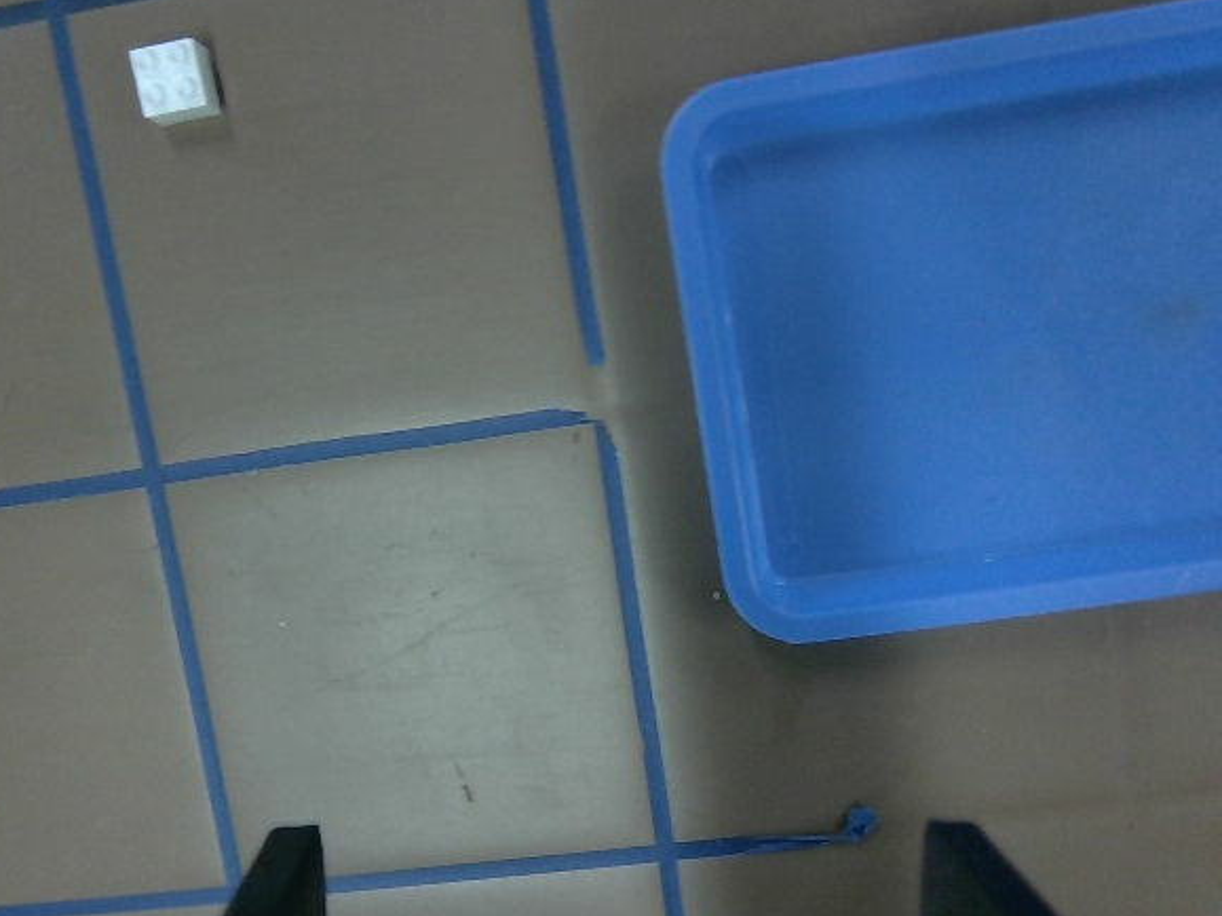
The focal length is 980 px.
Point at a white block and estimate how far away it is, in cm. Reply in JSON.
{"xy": [174, 72], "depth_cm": 47.5}
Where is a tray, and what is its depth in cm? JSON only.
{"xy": [948, 247], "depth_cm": 47.5}
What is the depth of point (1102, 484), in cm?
48.5
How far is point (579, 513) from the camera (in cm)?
50.8
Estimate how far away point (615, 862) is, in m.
0.53
